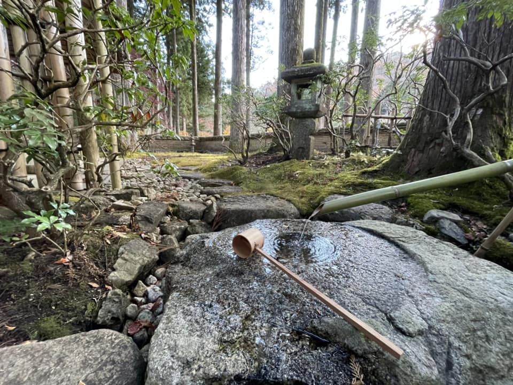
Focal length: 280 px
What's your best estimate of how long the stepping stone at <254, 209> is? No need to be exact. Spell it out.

fifty-one centimetres

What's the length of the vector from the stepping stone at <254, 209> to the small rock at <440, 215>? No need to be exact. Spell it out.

one hundred nine centimetres

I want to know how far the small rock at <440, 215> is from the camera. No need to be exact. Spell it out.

one hundred fifty-nine centimetres

